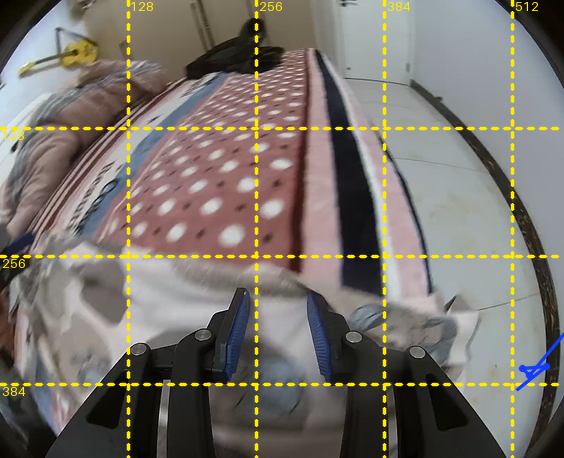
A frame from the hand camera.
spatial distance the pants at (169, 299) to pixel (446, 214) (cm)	101.0
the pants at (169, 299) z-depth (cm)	12.9
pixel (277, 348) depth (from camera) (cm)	10.8
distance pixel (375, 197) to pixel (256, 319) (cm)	14.2
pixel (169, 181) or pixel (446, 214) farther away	pixel (446, 214)
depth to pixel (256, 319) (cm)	11.8
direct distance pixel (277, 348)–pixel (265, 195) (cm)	13.0
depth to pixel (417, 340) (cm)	9.4
